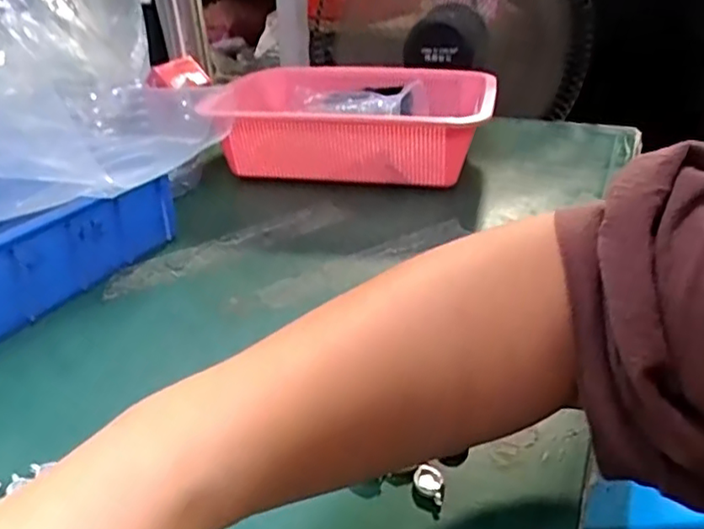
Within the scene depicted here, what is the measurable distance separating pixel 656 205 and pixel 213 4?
5.743ft

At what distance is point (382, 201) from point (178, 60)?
12.35 inches

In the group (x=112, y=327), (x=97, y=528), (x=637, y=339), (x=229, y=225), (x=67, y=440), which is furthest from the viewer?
(x=229, y=225)

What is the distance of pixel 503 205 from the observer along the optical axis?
60.2cm

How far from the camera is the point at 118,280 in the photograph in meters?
0.495

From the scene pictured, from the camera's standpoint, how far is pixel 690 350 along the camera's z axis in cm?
22.7

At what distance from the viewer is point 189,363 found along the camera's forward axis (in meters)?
0.393

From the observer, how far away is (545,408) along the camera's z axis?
261 mm

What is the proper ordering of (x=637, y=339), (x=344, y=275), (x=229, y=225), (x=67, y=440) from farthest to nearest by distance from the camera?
1. (x=229, y=225)
2. (x=344, y=275)
3. (x=67, y=440)
4. (x=637, y=339)

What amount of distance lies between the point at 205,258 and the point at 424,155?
23.1 cm

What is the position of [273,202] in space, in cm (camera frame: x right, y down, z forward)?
(-7.8, -6.2, 63.1)

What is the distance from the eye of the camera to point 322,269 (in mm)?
493

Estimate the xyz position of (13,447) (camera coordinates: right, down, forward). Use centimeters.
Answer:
(-17.9, 9.7, 33.6)

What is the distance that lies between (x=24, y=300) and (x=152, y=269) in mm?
101

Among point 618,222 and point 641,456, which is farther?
point 641,456

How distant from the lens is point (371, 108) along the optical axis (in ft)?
2.119

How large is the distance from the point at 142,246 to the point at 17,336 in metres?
0.123

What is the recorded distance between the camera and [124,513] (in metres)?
0.166

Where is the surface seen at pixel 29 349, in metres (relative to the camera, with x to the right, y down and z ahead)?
(-0.209, 0.055, 0.411)

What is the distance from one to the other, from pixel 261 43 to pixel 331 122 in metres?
1.291

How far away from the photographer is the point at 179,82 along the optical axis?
0.638 meters

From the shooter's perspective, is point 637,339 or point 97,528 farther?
point 637,339

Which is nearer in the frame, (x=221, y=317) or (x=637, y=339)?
(x=637, y=339)
